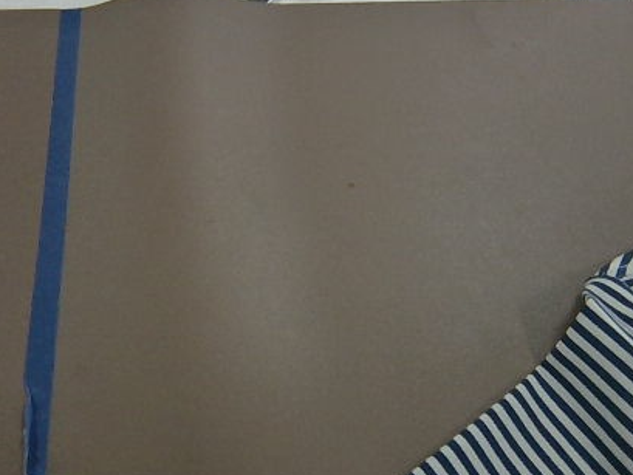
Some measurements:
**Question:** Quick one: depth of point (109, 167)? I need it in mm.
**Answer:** 298

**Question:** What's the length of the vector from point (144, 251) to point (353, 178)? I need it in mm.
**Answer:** 92

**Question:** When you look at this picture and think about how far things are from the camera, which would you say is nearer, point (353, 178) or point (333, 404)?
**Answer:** point (333, 404)

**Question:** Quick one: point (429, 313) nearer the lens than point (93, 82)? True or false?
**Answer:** true

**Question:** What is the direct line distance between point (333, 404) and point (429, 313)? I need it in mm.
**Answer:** 53

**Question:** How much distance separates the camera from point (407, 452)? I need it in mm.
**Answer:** 241

